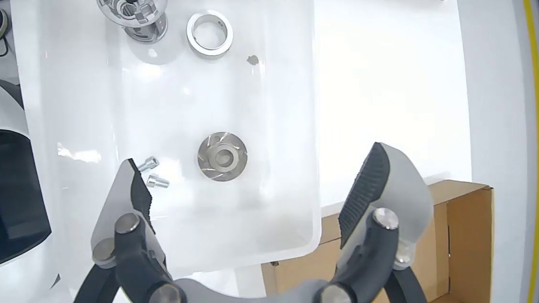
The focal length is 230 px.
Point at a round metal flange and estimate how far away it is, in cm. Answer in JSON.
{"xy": [222, 154], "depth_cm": 25.7}
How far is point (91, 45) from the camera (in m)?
0.228
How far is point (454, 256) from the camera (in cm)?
32.4
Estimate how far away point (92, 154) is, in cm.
22.8
